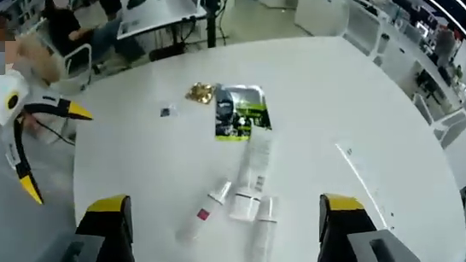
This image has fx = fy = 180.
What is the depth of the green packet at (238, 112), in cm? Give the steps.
True span ≈ 11.4 cm
Opposite edges: (216, 112), (267, 112)
Span in the image = 267 - 216 = 51 px
Depth = focal length · true span / span in the image = 180 · 11.4 / 51 = 40.2 cm
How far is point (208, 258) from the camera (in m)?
0.216
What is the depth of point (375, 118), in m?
0.405
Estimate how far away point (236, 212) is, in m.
0.241
